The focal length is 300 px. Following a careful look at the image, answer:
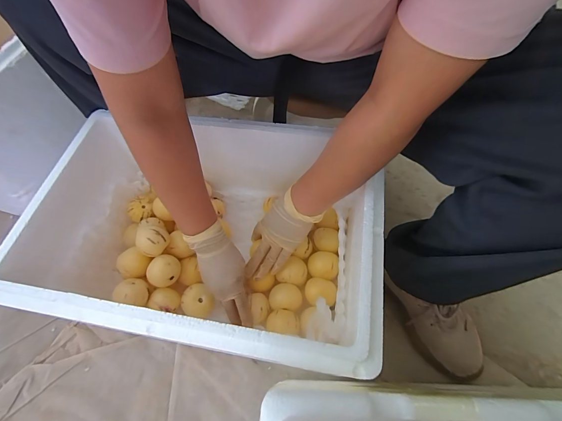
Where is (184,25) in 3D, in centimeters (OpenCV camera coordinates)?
(-11.1, -21.3, 33.1)

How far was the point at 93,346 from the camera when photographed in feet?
1.69

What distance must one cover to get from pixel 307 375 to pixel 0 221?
2.438 feet

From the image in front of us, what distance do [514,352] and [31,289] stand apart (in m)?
0.67

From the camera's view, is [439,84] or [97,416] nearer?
[439,84]

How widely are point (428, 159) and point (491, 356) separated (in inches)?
14.31

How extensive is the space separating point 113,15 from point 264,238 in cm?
32.8

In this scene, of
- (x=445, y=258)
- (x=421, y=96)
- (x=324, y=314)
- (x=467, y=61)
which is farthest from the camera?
(x=324, y=314)

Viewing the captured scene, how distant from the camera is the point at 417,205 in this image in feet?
2.01

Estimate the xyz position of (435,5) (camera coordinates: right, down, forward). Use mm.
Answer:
(97, -129, 182)

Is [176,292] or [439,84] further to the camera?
[176,292]

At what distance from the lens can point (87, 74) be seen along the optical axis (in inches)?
14.66

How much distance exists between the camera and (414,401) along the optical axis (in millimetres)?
232

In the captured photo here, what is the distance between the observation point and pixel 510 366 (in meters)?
0.47

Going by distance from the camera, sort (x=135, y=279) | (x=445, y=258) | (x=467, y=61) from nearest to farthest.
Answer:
(x=467, y=61), (x=445, y=258), (x=135, y=279)

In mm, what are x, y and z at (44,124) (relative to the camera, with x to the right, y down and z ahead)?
(-395, -145, 486)

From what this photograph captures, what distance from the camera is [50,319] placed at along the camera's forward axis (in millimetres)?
539

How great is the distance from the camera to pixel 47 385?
0.49m

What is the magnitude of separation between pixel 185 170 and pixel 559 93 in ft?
1.16

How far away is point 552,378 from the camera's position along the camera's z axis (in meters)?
0.47

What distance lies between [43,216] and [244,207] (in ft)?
1.03

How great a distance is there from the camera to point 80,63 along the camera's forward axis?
35.7cm

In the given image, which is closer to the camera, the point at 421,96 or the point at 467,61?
the point at 467,61
